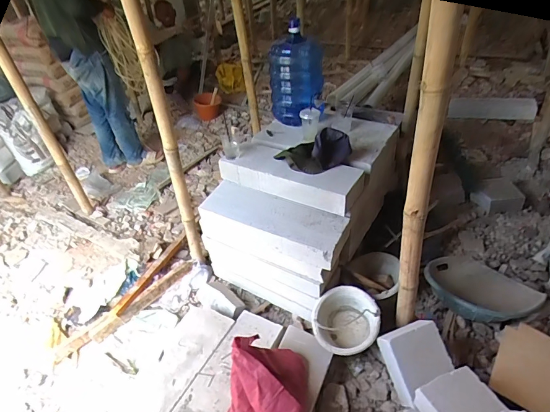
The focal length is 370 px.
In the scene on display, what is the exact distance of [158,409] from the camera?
4.281ft

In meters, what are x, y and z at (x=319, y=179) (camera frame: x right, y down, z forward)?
(0.174, -0.103, 1.445)

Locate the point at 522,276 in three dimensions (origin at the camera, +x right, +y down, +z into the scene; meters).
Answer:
(1.140, 0.324, 1.699)

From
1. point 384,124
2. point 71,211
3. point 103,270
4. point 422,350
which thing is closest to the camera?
point 422,350

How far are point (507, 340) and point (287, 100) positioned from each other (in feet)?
4.410

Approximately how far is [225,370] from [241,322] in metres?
0.213

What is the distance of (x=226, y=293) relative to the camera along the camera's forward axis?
5.541ft

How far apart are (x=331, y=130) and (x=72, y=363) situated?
4.842 feet

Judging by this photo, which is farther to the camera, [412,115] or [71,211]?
[71,211]

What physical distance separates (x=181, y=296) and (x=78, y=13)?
1481 millimetres

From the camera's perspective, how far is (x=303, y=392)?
138.4cm

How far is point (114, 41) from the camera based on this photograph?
82.61 inches

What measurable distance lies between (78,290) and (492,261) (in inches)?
80.88

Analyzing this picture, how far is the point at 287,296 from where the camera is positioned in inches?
65.42

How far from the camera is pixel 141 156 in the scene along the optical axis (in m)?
2.627

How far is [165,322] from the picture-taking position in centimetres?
168.1

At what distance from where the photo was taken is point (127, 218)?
2.243 m

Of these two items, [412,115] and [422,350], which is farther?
[412,115]

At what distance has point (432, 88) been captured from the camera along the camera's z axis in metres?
0.859

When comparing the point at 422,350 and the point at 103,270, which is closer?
the point at 422,350

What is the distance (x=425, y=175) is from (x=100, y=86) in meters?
1.899

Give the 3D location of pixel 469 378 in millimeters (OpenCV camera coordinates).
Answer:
(641, 570, 1217)

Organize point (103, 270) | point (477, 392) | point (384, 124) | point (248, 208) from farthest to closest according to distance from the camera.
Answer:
1. point (103, 270)
2. point (384, 124)
3. point (248, 208)
4. point (477, 392)
